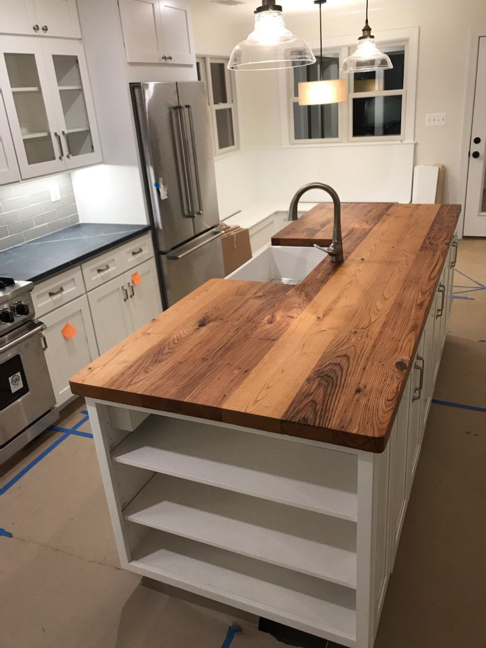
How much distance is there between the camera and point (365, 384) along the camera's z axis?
4.65ft

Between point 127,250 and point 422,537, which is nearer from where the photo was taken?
point 422,537

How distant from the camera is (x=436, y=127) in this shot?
18.4ft

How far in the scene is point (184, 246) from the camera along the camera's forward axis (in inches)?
157

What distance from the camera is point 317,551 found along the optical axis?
1.55 meters

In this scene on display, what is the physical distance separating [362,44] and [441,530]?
266cm

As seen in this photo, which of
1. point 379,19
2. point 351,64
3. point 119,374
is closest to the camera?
point 119,374

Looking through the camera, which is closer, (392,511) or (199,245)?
(392,511)

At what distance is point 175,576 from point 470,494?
137 centimetres

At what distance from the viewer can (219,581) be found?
171 cm

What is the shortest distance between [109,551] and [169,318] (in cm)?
103

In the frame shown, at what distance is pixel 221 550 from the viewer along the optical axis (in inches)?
72.2

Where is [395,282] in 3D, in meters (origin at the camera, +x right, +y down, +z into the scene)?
(0.62, -0.17, 2.13)

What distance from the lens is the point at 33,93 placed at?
122 inches

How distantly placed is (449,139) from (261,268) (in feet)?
12.7

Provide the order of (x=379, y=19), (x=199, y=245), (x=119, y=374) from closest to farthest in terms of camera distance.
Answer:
(x=119, y=374)
(x=199, y=245)
(x=379, y=19)

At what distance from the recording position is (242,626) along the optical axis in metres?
1.82

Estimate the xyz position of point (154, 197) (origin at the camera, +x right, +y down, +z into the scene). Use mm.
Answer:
(-614, -882, 3668)

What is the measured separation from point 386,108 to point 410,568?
17.0 feet

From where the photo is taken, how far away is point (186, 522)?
1708mm

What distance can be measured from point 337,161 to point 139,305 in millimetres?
3569

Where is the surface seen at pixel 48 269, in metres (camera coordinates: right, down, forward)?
(-1.06, -0.30, 2.88)
